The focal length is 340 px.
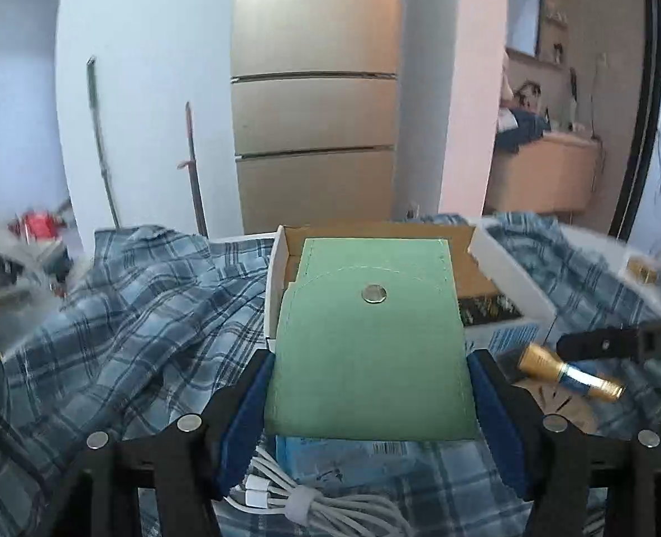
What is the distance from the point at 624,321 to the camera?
25.8 centimetres

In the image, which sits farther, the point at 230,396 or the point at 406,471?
the point at 406,471

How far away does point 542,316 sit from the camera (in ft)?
0.858

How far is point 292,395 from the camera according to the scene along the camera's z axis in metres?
0.106

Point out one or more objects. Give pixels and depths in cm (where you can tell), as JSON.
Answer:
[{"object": "open cardboard box", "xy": [501, 268], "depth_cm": 34.2}, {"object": "green pouch", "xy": [373, 346], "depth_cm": 11.7}, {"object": "blue packet", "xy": [350, 458], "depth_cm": 17.0}, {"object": "coiled white cable", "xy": [328, 508]}]

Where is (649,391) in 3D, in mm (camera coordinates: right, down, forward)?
(286, 116, 195)

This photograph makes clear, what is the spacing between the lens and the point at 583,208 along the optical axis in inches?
61.34

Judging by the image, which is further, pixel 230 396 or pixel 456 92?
pixel 456 92

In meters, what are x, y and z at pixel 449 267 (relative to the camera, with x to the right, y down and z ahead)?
(0.051, 0.000, 0.142)

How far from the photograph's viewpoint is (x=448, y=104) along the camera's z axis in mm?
1151

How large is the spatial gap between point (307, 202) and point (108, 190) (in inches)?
41.64

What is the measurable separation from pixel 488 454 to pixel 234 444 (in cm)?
18.7

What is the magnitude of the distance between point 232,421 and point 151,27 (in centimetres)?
167.5

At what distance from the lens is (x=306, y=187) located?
1.110 meters

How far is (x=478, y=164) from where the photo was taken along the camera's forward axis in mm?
1289

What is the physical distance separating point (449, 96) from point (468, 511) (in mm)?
1322

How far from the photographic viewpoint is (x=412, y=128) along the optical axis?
4.787 ft

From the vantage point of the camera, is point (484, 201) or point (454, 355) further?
point (484, 201)
